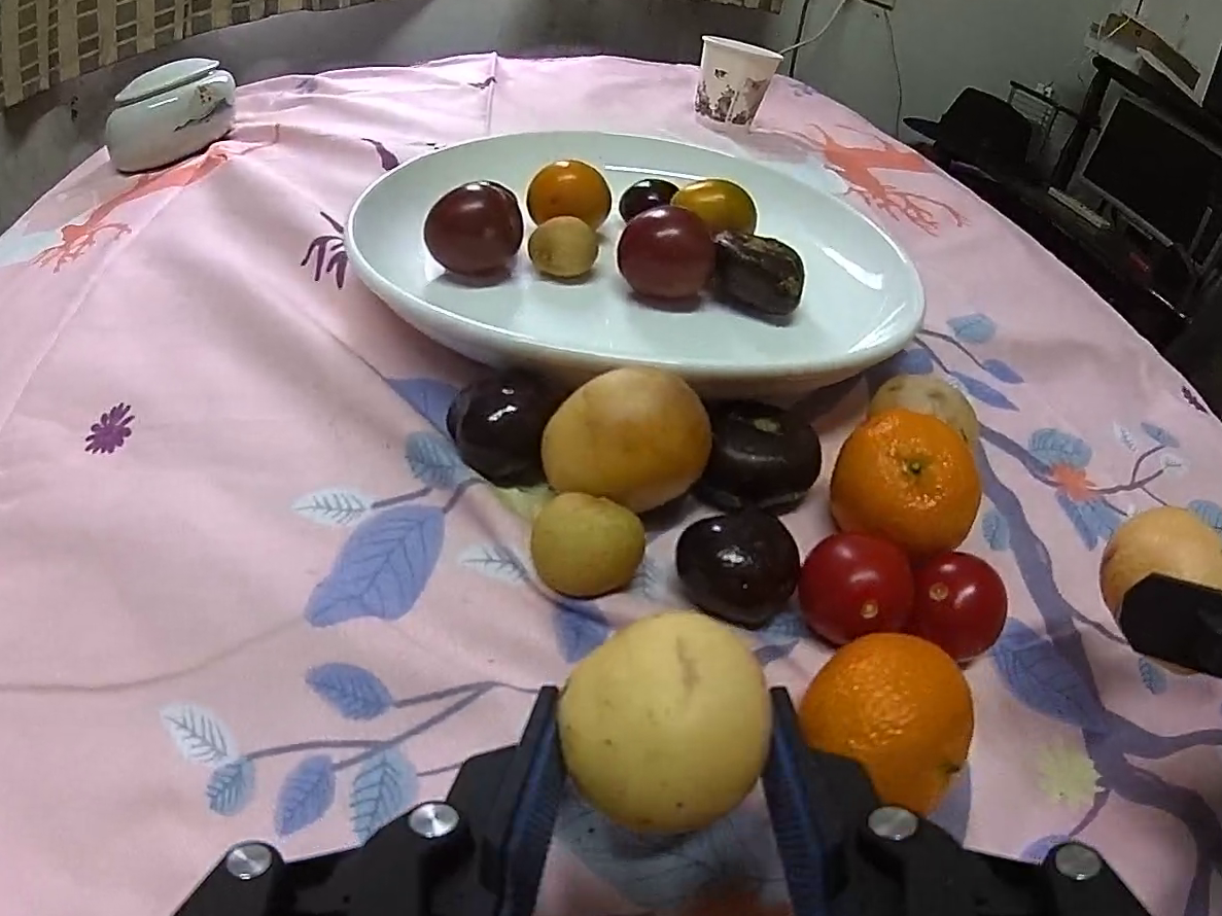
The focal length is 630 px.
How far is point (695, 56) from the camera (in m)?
0.982
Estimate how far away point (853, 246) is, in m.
0.294
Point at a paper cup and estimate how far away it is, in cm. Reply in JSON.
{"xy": [738, 71], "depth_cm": 42.5}
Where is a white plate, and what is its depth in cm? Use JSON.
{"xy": [858, 313], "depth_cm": 26.6}
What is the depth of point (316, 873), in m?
0.069
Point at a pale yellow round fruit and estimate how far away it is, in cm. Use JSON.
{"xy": [663, 716], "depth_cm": 9.6}
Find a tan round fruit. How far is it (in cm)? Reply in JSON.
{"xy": [584, 540], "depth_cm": 15.1}
